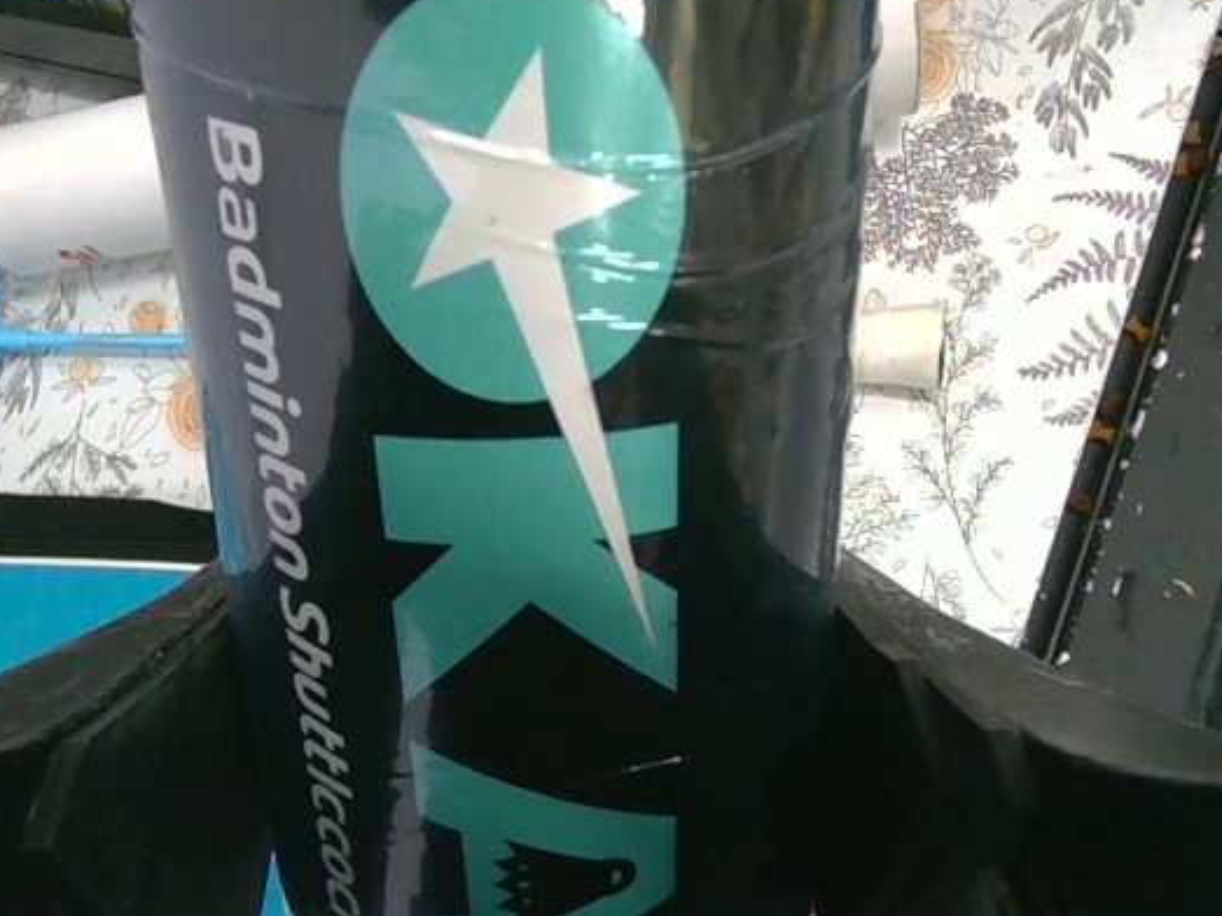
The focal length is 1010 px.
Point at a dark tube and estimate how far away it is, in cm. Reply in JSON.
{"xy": [505, 61], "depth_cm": 6.5}
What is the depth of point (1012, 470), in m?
0.359
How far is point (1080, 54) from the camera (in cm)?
39.7
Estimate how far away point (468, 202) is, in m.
0.069
